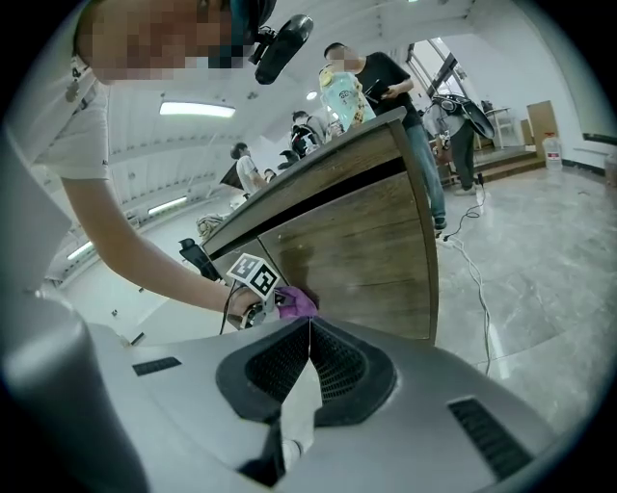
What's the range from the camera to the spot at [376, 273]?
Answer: About 11.3 inches
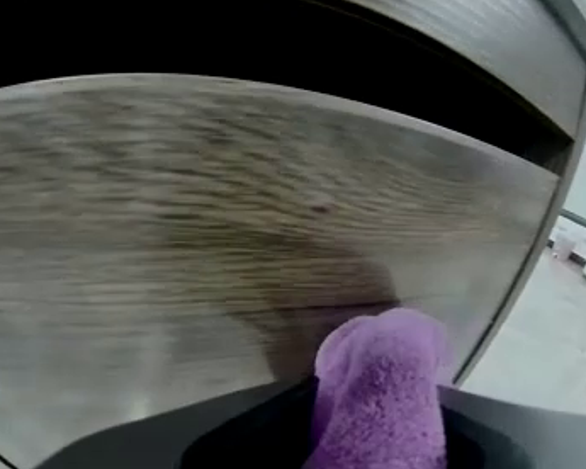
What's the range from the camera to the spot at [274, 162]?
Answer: About 3.1 inches
